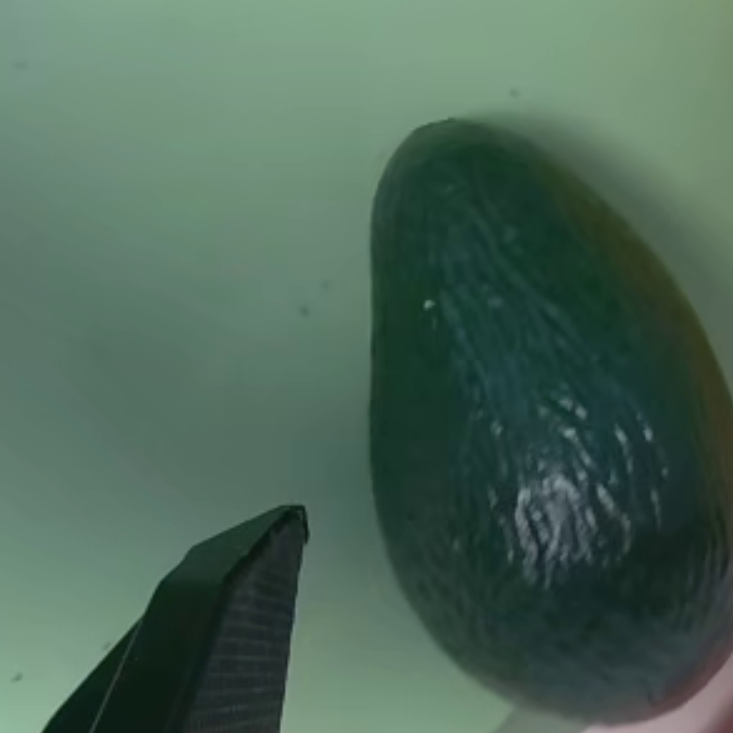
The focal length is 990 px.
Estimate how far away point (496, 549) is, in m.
0.14
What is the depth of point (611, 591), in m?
0.14
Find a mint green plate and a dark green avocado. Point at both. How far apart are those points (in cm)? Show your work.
Mint green plate: at (63, 136), depth ≈ 14.1 cm
Dark green avocado: at (569, 486), depth ≈ 13.7 cm
Difference across the image ≈ 8.8 cm
Depth difference = 14.1 − 13.7 = 0.4 cm
Distance = √(difference across the image² + depth difference²) = √(8.8² + 0.4²) = 8.8 cm
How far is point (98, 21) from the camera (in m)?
0.14
